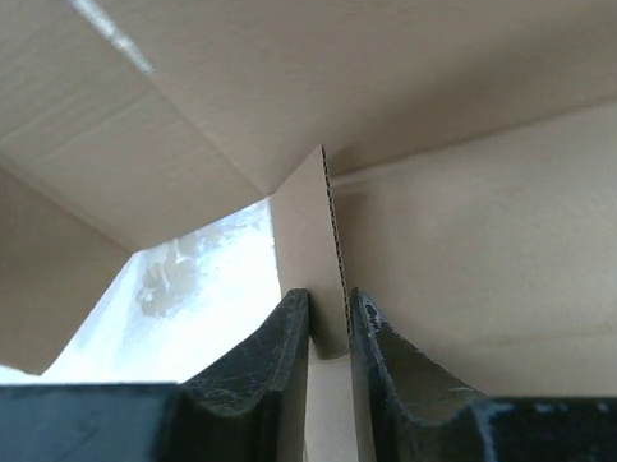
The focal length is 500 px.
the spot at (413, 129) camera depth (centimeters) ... 15.1
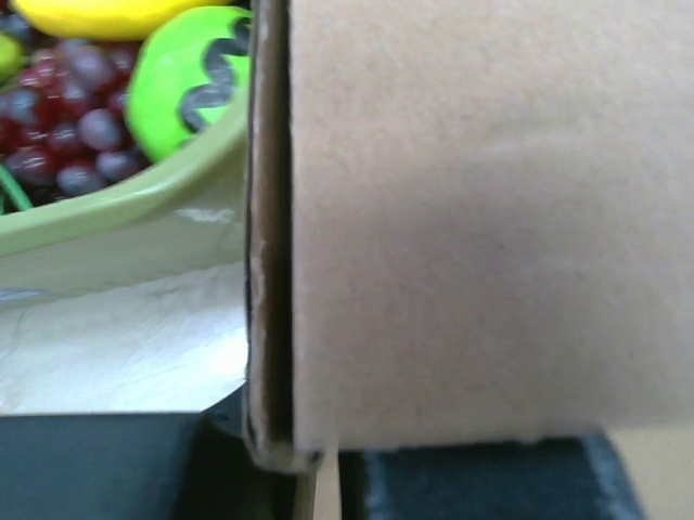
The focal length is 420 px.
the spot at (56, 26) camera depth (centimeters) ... 21.0
